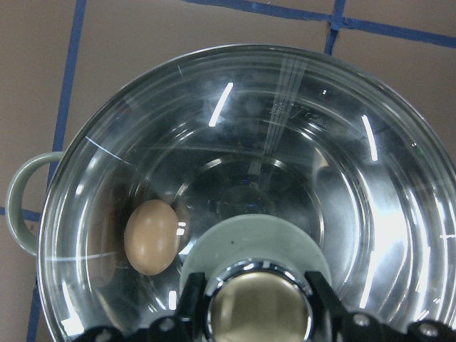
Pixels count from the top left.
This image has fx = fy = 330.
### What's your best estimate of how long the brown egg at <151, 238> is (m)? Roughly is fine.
0.06 metres.

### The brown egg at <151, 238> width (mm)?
40 millimetres.

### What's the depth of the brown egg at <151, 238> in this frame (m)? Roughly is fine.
0.25 metres.

